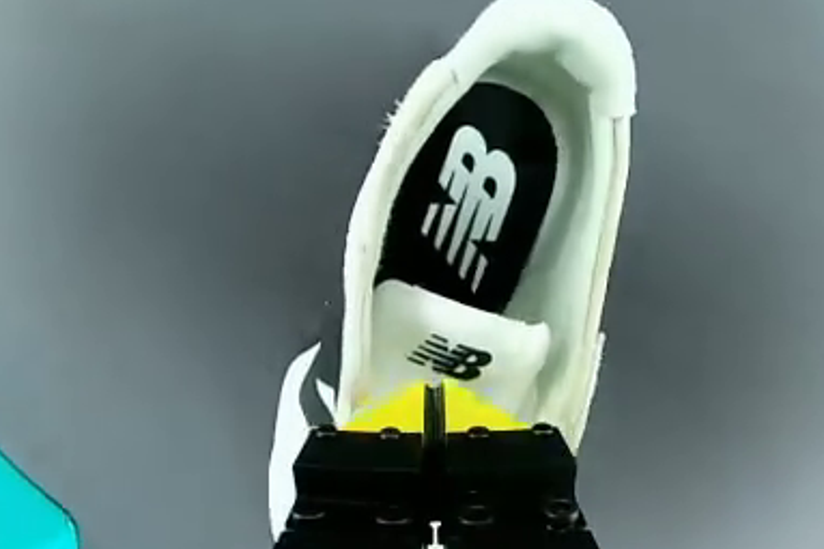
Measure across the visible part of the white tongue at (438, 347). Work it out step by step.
True size ≈ 4.9 cm
Endpoints: (373, 340), (546, 360)
Size in pixels = √((546 − 373)² + (360 − 340)²) = 174 px
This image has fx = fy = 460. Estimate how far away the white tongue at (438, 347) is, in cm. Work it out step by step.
Depth = focal length × true size ÷ size in pixels = 460 × 4.9 ÷ 174 = 13.0 cm
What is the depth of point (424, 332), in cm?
12.2
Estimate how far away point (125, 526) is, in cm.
20.3
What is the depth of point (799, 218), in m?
0.218
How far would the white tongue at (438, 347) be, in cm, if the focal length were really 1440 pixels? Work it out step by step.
Depth = focal length × true size ÷ size in pixels = 1440 × 4.9 ÷ 174 = 40.6 cm
